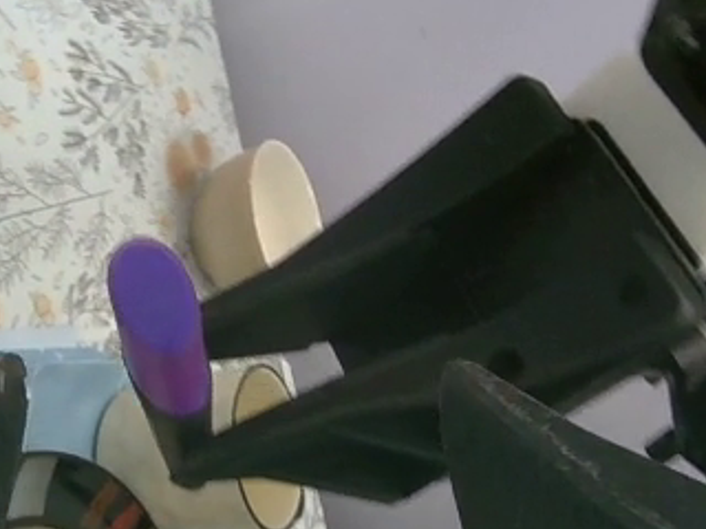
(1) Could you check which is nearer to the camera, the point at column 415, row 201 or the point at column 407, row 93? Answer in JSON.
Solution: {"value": "point at column 415, row 201"}
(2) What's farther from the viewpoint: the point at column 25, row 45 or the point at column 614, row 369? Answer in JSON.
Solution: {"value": "point at column 25, row 45"}
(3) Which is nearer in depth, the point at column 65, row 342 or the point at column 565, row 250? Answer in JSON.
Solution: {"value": "point at column 565, row 250"}
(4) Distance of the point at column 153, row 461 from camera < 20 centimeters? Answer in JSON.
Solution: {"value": false}
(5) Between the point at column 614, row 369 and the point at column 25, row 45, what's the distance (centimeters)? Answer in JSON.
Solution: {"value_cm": 36.8}
